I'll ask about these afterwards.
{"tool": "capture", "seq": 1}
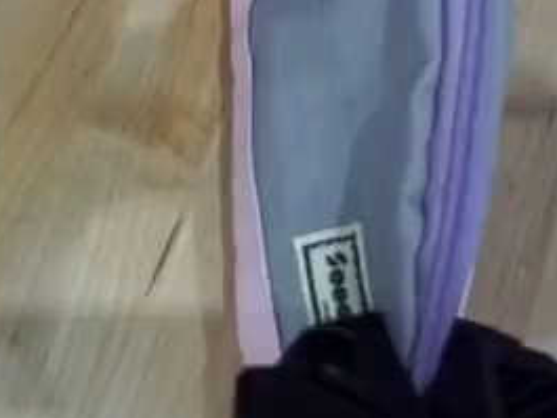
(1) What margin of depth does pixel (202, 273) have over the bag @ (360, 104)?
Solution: Approx. 54 mm
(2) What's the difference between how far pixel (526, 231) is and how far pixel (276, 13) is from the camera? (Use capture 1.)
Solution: Approx. 64 mm
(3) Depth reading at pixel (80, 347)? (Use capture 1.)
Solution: Approx. 244 mm
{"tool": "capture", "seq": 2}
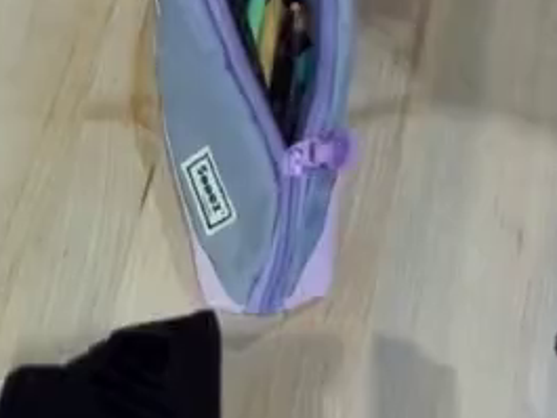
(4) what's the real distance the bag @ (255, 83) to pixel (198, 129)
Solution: Approx. 38 mm
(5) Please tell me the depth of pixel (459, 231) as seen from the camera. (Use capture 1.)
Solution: Approx. 185 mm
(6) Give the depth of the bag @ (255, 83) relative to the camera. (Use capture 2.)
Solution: Approx. 352 mm
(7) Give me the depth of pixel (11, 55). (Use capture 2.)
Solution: Approx. 445 mm
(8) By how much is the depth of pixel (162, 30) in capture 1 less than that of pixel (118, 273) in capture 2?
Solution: 129 mm
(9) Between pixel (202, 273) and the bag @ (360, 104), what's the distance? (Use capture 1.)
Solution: Approx. 88 mm
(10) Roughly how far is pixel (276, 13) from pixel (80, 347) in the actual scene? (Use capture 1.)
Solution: Approx. 123 mm
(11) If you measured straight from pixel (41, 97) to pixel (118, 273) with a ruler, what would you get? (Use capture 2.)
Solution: Approx. 114 mm
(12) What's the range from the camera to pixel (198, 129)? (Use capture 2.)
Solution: Approx. 370 mm
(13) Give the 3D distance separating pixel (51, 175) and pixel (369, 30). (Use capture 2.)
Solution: Approx. 205 mm
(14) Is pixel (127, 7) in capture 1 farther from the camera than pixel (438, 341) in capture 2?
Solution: No
